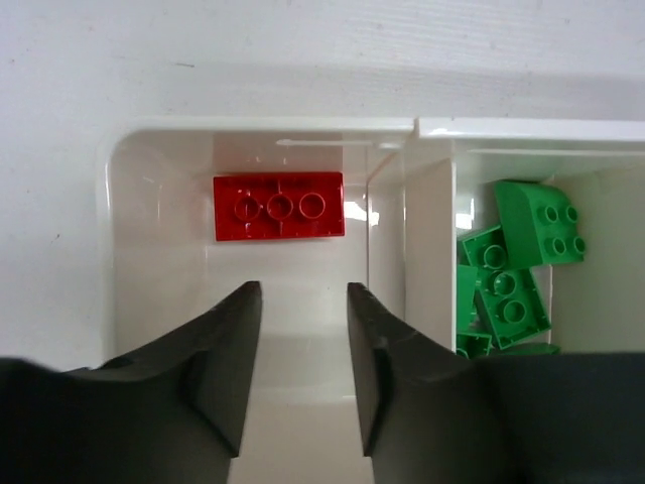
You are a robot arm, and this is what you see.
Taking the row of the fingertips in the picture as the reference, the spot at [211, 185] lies above it.
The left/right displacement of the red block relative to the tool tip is 1 inch to the left.
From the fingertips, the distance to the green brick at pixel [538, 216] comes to 5 inches.
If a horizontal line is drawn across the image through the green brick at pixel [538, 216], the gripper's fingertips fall below it.
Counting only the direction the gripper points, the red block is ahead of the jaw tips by 2 inches.
